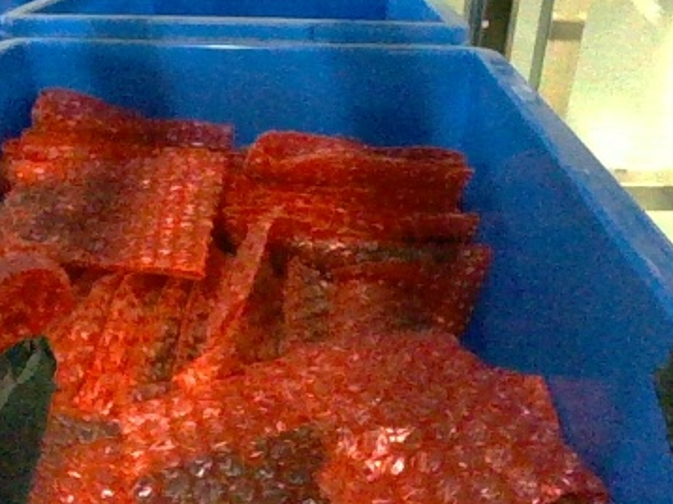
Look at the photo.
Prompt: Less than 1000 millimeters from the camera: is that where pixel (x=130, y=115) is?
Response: yep

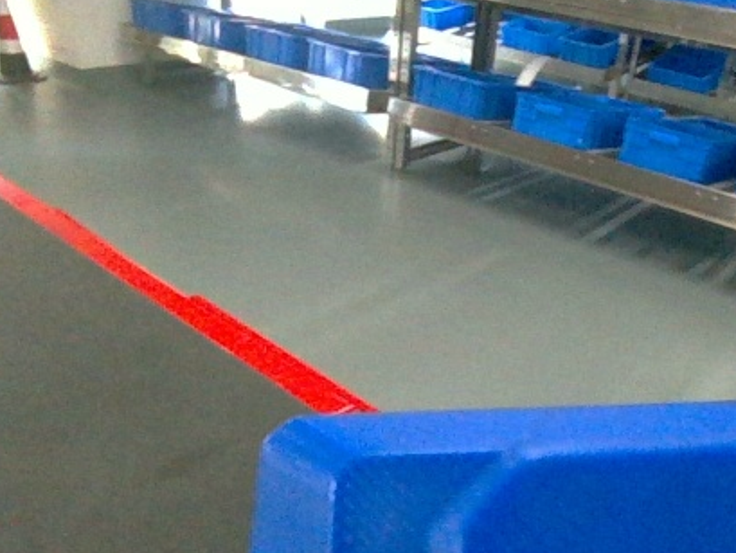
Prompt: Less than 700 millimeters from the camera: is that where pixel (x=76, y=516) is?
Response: yep

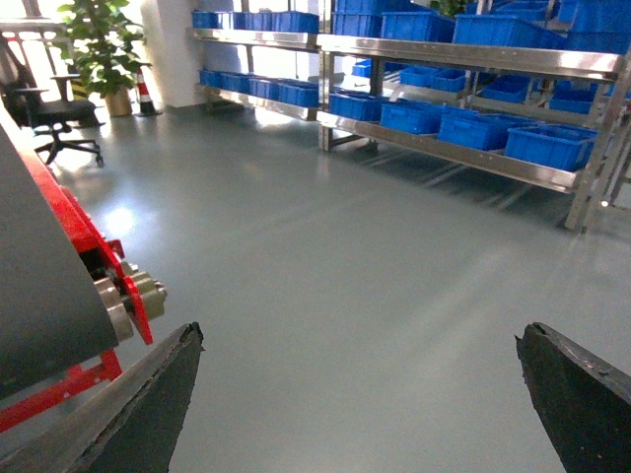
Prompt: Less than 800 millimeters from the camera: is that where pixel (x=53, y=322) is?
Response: yep

